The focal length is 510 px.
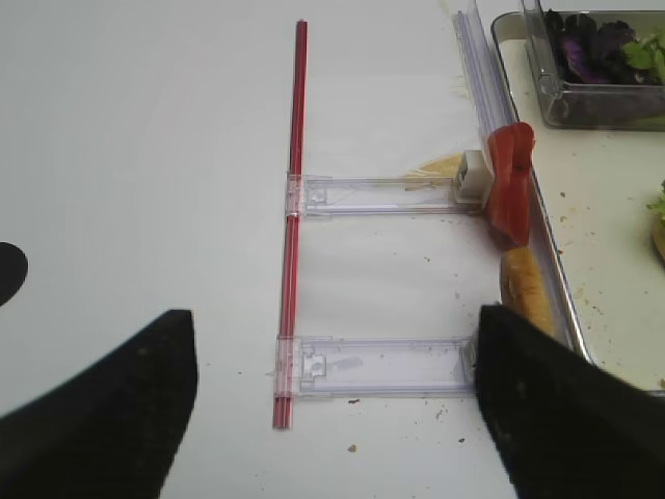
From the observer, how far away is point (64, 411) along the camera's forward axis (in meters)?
0.07

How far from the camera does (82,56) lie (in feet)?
1.66

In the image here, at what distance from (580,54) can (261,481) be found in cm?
41.7

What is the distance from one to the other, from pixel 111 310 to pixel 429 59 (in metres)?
0.36

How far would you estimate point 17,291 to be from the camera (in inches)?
14.30

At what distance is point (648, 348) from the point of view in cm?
33.1

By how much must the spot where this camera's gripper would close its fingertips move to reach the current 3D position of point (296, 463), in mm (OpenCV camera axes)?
(-23, 111, 178)

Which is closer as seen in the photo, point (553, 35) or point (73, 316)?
point (73, 316)

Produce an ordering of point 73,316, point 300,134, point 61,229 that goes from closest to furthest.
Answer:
point 73,316
point 61,229
point 300,134

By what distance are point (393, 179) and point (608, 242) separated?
0.17 meters

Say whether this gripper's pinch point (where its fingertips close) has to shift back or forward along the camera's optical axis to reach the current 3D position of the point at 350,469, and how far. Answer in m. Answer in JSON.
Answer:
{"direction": "forward", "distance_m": 0.176}

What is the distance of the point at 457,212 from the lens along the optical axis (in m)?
0.39

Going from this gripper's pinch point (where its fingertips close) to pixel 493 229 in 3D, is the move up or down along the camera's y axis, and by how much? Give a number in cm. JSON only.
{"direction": "up", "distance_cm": 2.5}

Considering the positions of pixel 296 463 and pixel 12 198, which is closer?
pixel 296 463

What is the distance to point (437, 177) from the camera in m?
0.41

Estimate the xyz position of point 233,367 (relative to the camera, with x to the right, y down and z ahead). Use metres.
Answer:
(-0.065, 0.092, 0.330)

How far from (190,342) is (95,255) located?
299mm

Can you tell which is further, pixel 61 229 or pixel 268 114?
pixel 268 114

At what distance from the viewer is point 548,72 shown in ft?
1.40

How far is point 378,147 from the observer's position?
43.4 centimetres

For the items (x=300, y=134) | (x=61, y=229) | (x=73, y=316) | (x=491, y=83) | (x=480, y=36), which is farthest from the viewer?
(x=480, y=36)

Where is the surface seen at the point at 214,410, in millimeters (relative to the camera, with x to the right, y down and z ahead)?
(-74, 114, 316)

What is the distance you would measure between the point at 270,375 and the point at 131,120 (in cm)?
26.9

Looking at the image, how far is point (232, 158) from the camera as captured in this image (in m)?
0.43

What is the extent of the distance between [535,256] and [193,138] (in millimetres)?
293

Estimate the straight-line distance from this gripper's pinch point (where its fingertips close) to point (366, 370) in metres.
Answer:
0.22

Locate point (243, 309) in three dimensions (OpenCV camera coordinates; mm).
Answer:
(-62, 58, 352)
